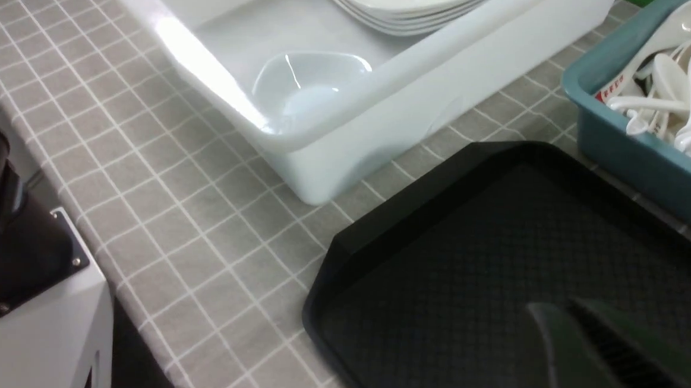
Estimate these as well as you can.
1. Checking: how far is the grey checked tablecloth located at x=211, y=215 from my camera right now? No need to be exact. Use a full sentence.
From the viewpoint of this photo, the grey checked tablecloth located at x=211, y=215 is 51 centimeters away.
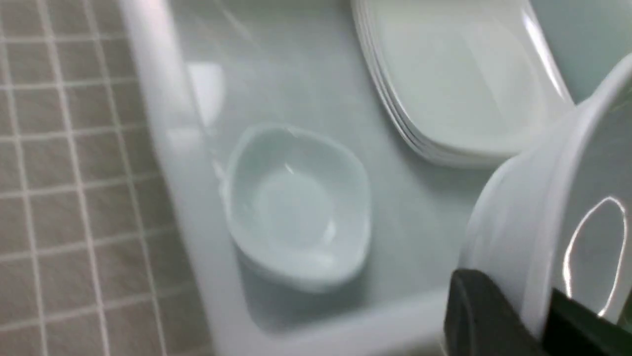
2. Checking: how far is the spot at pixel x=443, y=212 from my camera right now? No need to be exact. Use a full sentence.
From the viewpoint of this photo, the spot at pixel x=443, y=212 is 45 centimeters away.
